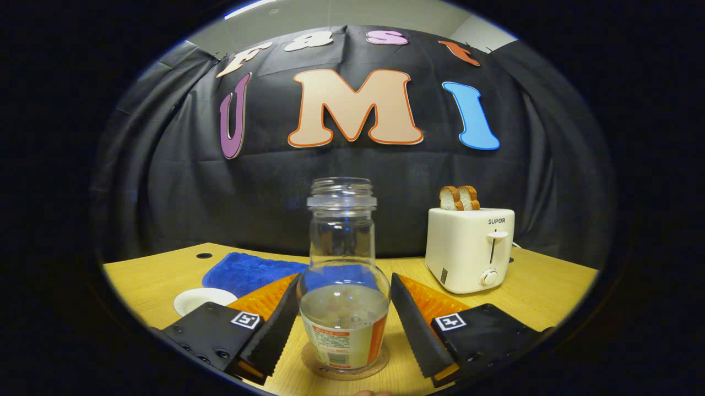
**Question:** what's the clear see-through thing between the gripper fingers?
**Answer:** It's an open bottle with a label on it.

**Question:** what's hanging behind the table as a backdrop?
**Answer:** A black cloth curtain

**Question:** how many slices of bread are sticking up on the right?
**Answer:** There are two slices of bread.

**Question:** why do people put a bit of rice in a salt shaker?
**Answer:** The rice soaks up moisture so the salt doesn't clump.

**Question:** Quick one: depth of point (360, 254) in mm? No need to be exact. Write numbers in words.
**Answer:** one hundred one millimetres

**Question:** Between the capless bottle near (344, 286) and the white toaster near (469, 250), what's closest to the camera?
**Answer:** the capless bottle

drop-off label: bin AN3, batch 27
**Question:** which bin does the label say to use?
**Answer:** Bin AN3

